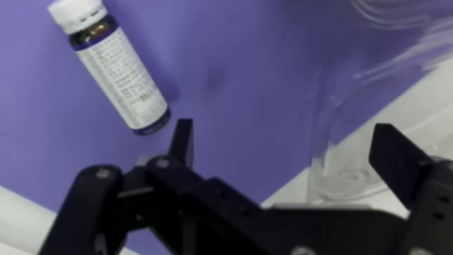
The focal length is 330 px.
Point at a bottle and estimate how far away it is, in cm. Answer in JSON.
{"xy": [100, 44], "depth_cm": 15.3}
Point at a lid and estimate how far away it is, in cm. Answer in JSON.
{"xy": [76, 5], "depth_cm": 14.6}
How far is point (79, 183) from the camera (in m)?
0.10
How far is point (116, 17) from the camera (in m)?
0.17
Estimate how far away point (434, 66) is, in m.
0.23
